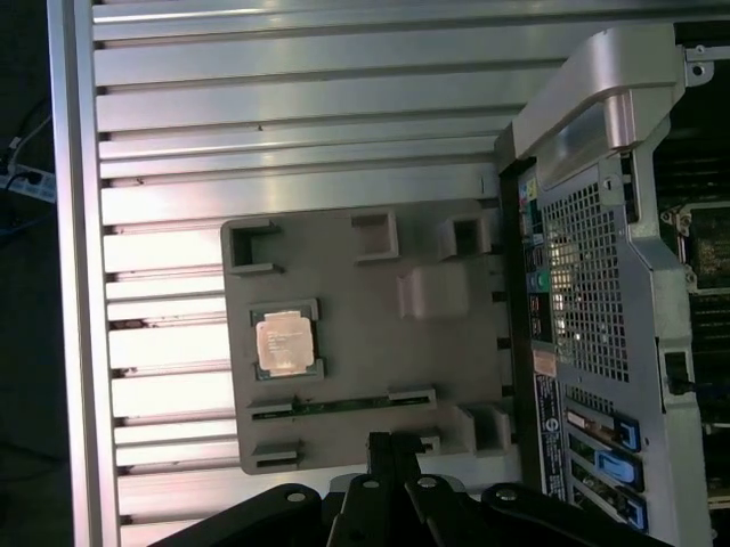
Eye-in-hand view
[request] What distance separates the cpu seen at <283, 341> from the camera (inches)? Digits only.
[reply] 13.9
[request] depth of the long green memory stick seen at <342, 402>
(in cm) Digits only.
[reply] 36.4
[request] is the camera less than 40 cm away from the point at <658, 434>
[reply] Yep.
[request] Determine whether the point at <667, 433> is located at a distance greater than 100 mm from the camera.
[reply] Yep.
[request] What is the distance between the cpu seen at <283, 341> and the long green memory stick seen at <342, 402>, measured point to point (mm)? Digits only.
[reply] 70
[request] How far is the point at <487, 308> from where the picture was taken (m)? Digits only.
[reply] 0.373
